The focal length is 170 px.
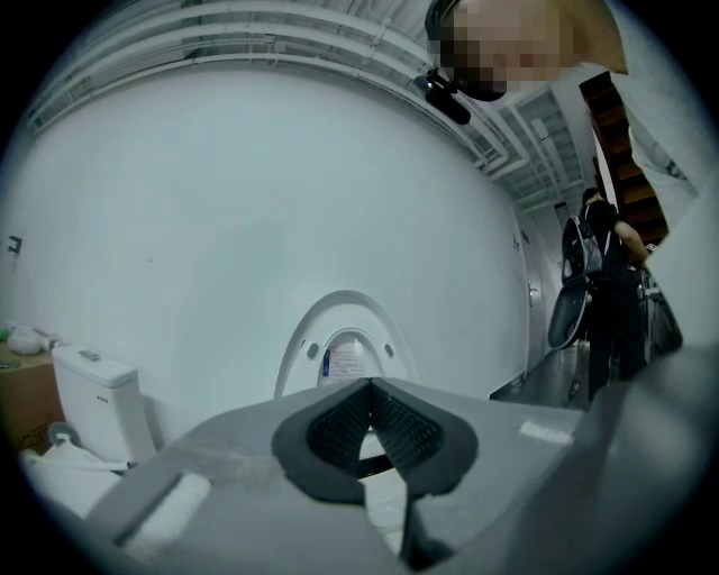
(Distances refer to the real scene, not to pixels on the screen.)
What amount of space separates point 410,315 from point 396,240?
1.074ft

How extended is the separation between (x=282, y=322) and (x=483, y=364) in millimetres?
1176

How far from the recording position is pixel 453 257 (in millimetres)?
881

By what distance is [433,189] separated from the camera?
0.913m

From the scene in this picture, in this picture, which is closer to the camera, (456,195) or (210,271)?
(210,271)

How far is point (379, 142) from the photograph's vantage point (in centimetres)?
79.1

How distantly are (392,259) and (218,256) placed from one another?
24.99 inches

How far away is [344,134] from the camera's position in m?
0.698

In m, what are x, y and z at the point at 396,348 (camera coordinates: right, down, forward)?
(0.105, 0.185, 0.523)

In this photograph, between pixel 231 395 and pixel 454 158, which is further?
pixel 454 158

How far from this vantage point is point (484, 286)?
3.297 feet

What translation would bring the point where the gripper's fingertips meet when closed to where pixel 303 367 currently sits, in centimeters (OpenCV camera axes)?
(-15.7, 13.8, 27.9)

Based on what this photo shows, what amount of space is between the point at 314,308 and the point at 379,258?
33.3 cm

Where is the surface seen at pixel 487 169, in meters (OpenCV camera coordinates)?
(1.331, -1.323, 1.340)

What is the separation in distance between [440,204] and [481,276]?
542 mm

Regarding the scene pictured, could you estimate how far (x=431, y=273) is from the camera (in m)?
0.784

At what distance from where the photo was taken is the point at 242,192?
1.561 feet

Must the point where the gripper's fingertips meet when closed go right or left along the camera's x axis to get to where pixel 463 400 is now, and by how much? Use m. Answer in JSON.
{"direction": "right", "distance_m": 0.041}

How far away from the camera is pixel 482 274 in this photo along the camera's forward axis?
1011 millimetres

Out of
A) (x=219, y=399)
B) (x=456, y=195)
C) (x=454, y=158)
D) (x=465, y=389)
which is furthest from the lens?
(x=454, y=158)

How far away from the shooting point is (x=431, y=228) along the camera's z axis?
837mm

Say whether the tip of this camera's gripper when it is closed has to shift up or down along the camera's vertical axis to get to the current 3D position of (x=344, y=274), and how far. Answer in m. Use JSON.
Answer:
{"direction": "up", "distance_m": 0.113}

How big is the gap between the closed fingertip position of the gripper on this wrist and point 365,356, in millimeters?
439

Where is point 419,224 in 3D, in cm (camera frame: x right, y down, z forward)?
(28.5, -34.2, 80.0)

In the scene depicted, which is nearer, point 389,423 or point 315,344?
point 389,423

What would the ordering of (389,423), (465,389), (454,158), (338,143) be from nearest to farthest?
(389,423)
(338,143)
(465,389)
(454,158)

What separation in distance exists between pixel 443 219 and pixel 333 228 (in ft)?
2.230
